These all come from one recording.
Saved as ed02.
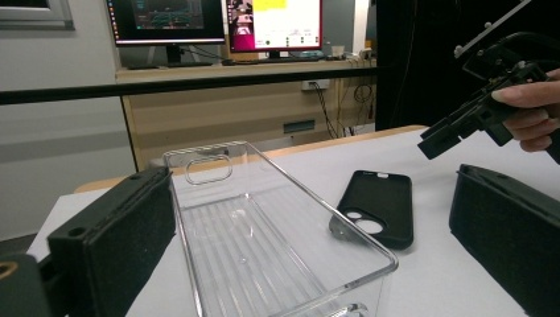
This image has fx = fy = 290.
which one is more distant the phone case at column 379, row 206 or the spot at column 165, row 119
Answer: The spot at column 165, row 119.
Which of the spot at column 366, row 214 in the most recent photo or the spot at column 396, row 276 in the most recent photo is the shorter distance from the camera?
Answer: The spot at column 396, row 276 in the most recent photo.
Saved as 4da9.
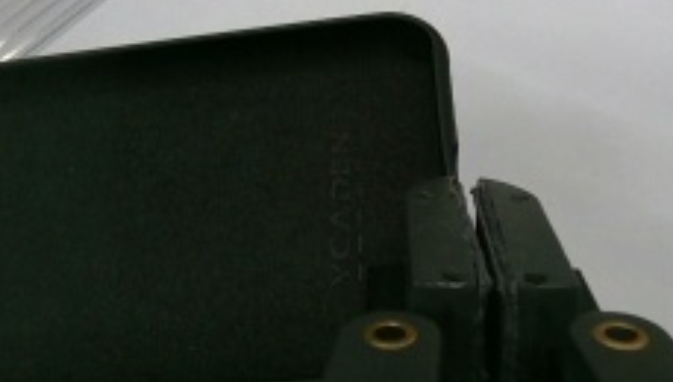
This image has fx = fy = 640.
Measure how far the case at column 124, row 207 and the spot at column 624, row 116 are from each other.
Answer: Around 6 inches.
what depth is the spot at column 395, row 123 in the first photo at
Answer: Around 60 inches.
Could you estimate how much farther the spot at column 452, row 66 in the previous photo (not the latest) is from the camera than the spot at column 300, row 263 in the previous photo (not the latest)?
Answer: Around 45 inches.
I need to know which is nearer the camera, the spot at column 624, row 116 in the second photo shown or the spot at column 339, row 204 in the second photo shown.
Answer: The spot at column 339, row 204 in the second photo shown.
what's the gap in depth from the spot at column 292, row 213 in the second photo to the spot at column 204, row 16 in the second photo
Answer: Around 6 inches.
